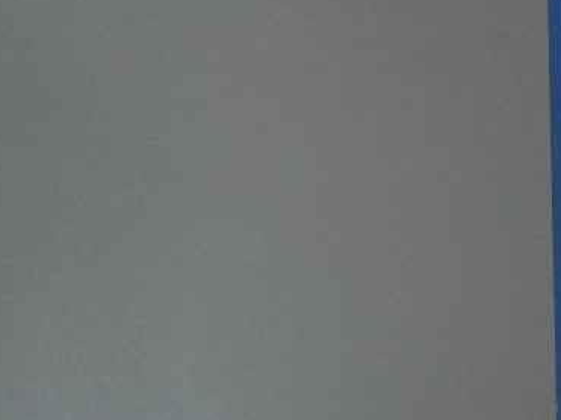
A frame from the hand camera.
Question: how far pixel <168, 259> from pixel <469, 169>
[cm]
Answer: 16.3 cm.

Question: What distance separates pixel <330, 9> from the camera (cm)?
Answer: 35.0 cm.

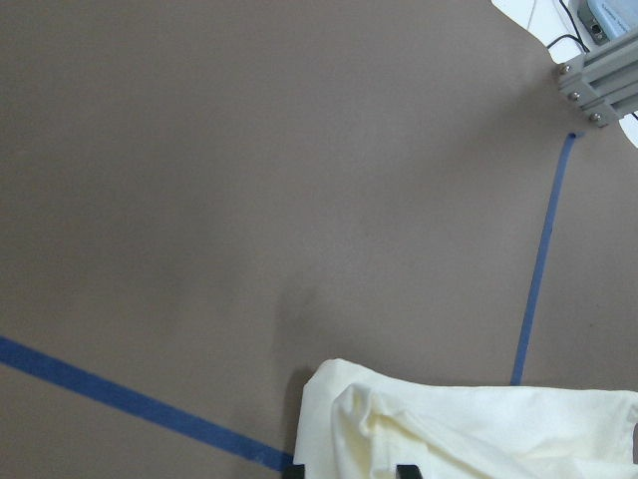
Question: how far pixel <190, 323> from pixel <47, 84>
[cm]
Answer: 13.5 cm.

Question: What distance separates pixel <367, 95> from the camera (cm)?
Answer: 31.6 cm.

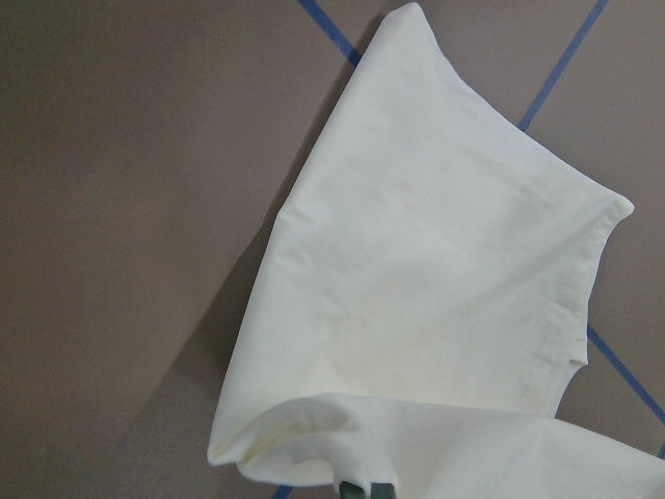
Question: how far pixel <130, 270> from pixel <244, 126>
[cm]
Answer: 11.5 cm.

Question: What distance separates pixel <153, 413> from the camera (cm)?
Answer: 29.5 cm.

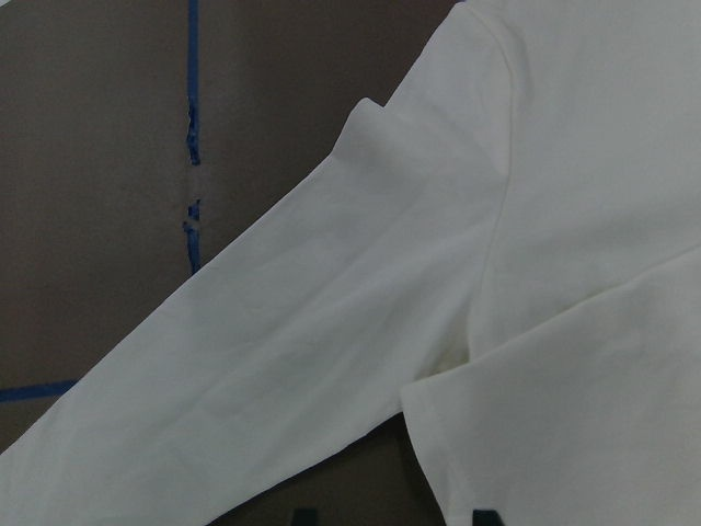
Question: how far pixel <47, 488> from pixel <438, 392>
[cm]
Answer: 27.8 cm.

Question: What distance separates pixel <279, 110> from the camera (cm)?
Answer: 34.4 cm.

